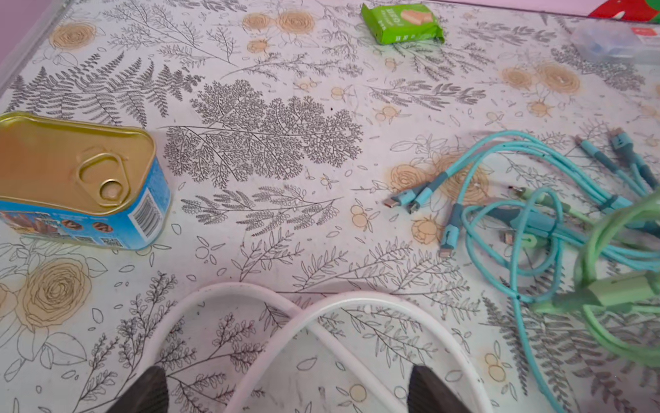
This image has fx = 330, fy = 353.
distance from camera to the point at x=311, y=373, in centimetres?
18.0 centimetres from the camera.
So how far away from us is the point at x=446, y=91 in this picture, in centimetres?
Somewhere near 31.2 centimetres.
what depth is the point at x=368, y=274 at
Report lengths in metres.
I'd say 0.213 metres.
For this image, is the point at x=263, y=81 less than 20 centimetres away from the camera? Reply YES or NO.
NO.
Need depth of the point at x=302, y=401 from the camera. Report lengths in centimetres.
17.3 centimetres, roughly.
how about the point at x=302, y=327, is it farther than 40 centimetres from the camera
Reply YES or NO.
NO.
